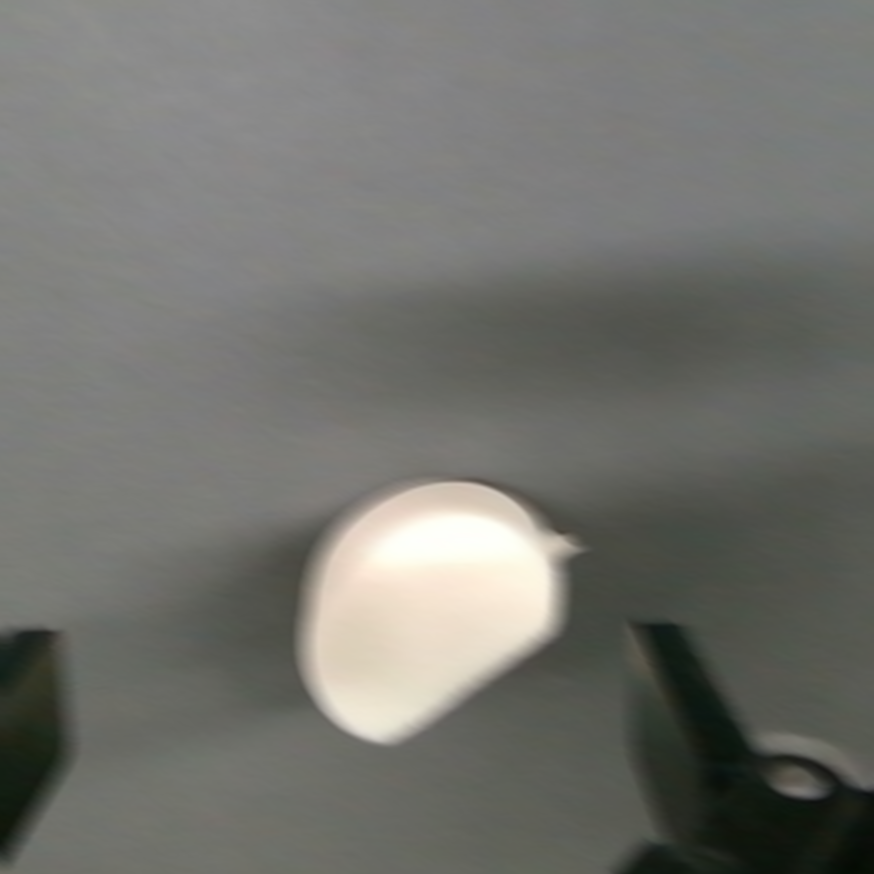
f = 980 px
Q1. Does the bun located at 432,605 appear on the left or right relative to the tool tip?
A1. right

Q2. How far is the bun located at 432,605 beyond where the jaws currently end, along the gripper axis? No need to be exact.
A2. 7 cm

